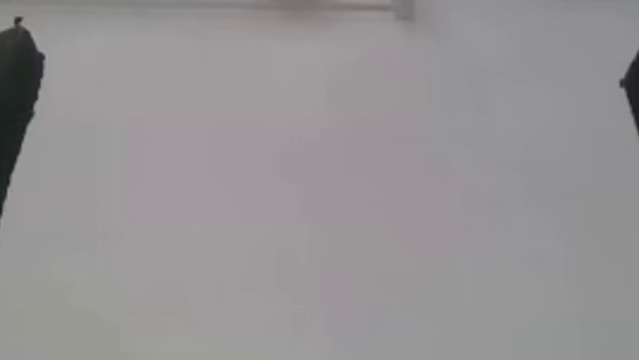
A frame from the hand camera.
depth of the spot at pixel (568, 265)
(A) 7.2 centimetres
(B) 30.1 centimetres
(C) 14.7 centimetres
B

Say whether the spot at pixel (139, 118) sits closer to the lens than the spot at pixel (22, 270) does.
(A) No
(B) Yes
A

Estimate the true distance between the spot at pixel (506, 63) and the spot at pixel (98, 39).
(A) 11.5 centimetres
(B) 20.6 centimetres
B

which one closer to camera, the spot at pixel (194, 239) or the spot at pixel (506, 63)?
(A) the spot at pixel (194, 239)
(B) the spot at pixel (506, 63)
A

Tell me how far into the scene the spot at pixel (180, 132) sits, measured from the camera.
(A) 11.6 centimetres
(B) 34.0 centimetres
(C) 16.7 centimetres
(D) 23.8 centimetres
B

Measure how far the spot at pixel (139, 118) and the spot at pixel (568, 265) are from each other.
(A) 12.3 centimetres
(B) 7.9 centimetres
(C) 18.9 centimetres
C

